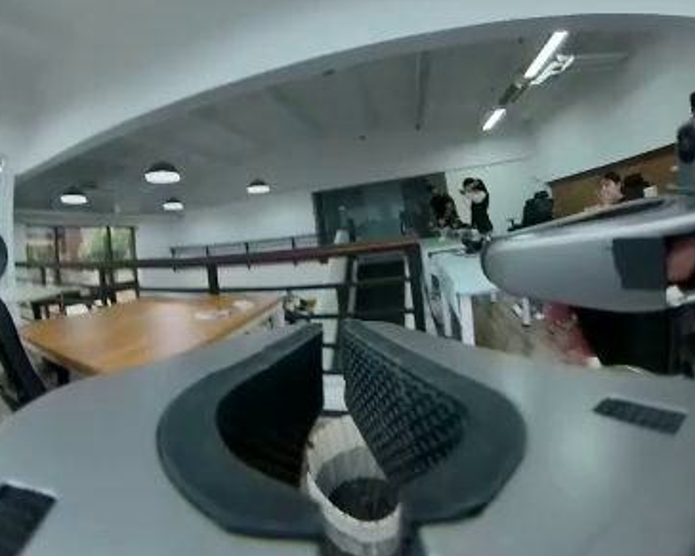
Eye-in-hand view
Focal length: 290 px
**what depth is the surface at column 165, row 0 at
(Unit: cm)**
It's 144.2 cm away.

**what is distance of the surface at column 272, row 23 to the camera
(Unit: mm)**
It's about 1356 mm away.

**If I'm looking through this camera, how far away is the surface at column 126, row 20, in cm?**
I'd estimate 154.0 cm.

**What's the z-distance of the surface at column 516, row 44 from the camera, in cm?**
I'd estimate 300.3 cm.

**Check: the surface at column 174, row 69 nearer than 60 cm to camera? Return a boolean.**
False

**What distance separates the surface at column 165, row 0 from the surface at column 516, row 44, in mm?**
Estimated: 4656 mm.

